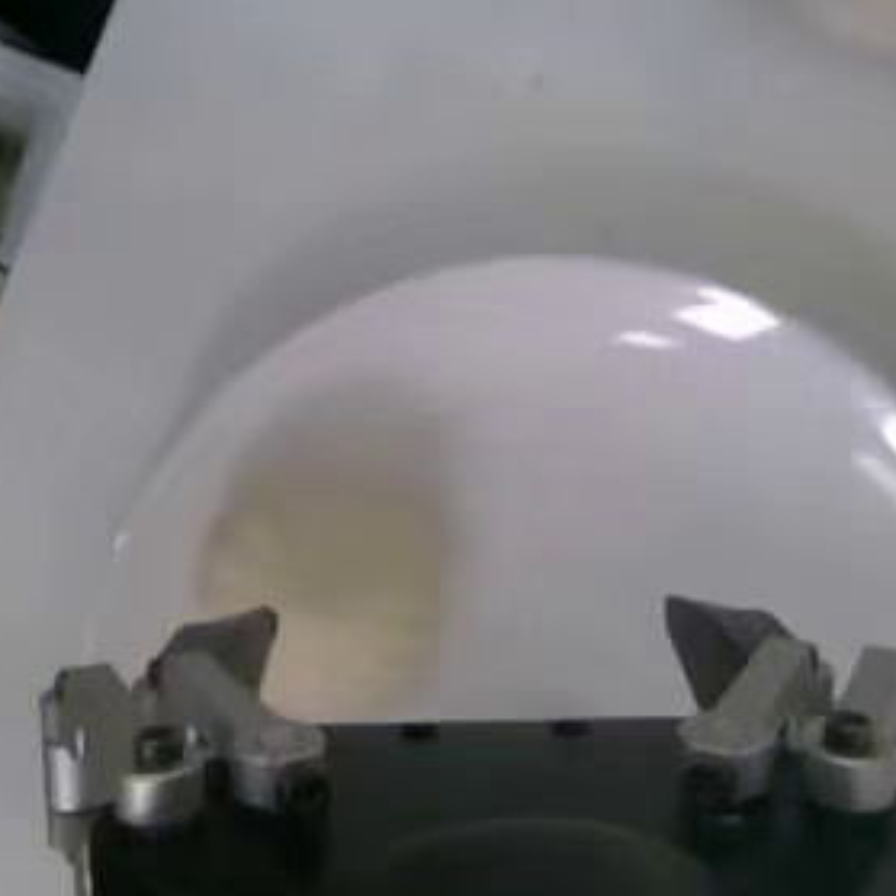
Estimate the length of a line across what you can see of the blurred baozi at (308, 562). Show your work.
True size ≈ 8.4 cm
Endpoints: (200, 562), (448, 562)
Size in pixels = 448 − 200 = 248 px
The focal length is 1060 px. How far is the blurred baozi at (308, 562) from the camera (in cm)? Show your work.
Depth = focal length × true size ÷ size in pixels = 1060 × 8.4 ÷ 248 = 35.9 cm
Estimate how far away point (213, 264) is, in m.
0.383
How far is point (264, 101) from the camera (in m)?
0.387
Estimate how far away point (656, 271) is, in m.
0.345
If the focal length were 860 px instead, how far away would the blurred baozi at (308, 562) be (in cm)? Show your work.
Depth = focal length × true size ÷ size in pixels = 860 × 8.4 ÷ 248 = 29.1 cm
